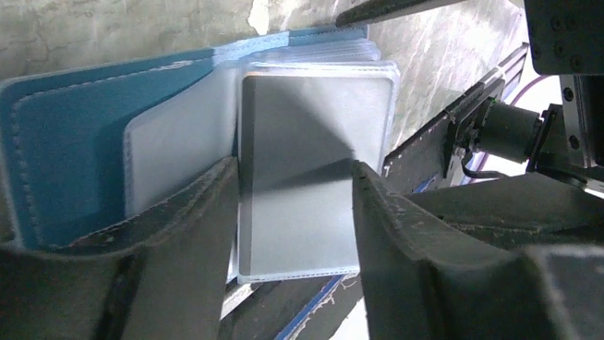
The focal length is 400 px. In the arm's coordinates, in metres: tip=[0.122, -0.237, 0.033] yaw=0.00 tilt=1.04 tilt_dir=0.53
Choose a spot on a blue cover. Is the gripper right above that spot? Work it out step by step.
Blue cover: pixel (62, 113)
Where the gripper would land: (296, 167)
Gap right in the picture: about -0.064 m
Gap up in the picture: about 0.039 m
Picture right, in the arm's axes = (cos(yaw), sin(yaw)) = (cos(0.00), sin(0.00)) = (1.000, 0.000)
Picture up, in the arm's axes = (-sin(yaw), cos(yaw)) = (0.000, 1.000)
Move = gap right * picture right + gap up * picture up = -0.064 * (1.000, 0.000) + 0.039 * (0.000, 1.000) = (-0.064, 0.039) m
Goal = tip + move = (0.122, -0.237) + (-0.064, 0.039) = (0.058, -0.198) m
Distance to move = sqrt((-0.064)^2 + 0.039^2) = 0.075 m
Lined up (within 0.02 m)? 0.075 >= 0.02, so no
